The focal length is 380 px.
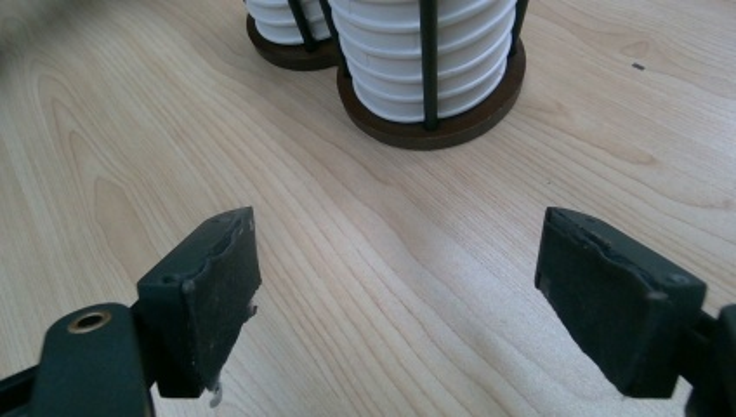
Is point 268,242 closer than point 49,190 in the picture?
Yes

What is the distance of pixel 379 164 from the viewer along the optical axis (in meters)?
0.207

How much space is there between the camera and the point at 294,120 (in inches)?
9.18

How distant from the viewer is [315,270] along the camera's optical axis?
18.7 cm

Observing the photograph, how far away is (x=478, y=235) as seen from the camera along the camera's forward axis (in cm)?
17.8

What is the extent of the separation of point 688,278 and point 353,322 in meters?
0.131

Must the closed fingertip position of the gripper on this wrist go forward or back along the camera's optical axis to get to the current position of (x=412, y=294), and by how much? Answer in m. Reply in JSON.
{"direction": "forward", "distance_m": 0.060}

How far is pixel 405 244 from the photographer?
0.183 meters

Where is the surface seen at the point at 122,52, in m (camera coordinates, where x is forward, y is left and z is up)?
(0.304, 0.198, 0.127)

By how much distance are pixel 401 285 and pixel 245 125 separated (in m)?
0.144

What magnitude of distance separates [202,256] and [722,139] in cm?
22.7

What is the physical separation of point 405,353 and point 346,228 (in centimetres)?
6.7

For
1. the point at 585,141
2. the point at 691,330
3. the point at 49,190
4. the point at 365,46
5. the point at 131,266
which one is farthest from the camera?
the point at 49,190

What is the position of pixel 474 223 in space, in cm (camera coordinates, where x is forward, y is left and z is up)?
(18.1, -5.2, -0.7)

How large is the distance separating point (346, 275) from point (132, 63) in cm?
25.4

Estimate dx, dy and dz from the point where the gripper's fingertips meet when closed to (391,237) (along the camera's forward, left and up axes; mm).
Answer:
(74, -3, -6)

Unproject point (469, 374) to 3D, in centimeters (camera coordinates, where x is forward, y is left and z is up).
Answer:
(15.3, -4.2, -6.7)

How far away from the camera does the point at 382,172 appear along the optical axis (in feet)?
0.669

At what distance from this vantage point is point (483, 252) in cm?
17.4

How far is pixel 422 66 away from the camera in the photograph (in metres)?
0.158

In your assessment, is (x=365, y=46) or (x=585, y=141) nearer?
(x=365, y=46)

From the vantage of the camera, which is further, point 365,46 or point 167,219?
point 167,219

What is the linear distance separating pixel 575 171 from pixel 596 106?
1.63 inches

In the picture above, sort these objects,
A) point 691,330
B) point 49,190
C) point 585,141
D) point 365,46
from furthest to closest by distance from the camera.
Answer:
point 49,190 → point 585,141 → point 365,46 → point 691,330

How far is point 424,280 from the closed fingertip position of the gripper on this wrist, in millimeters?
69

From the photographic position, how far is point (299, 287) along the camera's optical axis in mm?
185

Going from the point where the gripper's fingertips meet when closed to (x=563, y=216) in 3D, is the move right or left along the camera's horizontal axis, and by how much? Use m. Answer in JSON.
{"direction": "right", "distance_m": 0.037}
